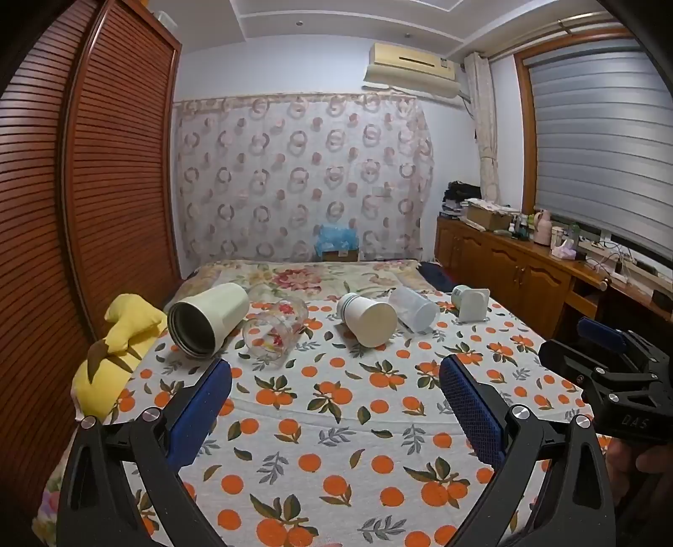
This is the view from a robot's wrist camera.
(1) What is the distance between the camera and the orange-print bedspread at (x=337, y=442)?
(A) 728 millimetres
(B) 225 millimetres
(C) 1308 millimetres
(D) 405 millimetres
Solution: (B) 225 millimetres
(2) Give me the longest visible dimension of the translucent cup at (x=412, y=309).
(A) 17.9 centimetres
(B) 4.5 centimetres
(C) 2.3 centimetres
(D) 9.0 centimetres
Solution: (D) 9.0 centimetres
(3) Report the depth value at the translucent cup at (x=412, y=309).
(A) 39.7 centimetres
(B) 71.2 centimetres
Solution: (A) 39.7 centimetres
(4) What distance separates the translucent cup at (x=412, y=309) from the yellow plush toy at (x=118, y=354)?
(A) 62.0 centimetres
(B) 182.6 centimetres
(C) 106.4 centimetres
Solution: (A) 62.0 centimetres
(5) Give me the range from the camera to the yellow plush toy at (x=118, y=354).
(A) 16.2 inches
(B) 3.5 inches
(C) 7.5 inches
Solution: (A) 16.2 inches
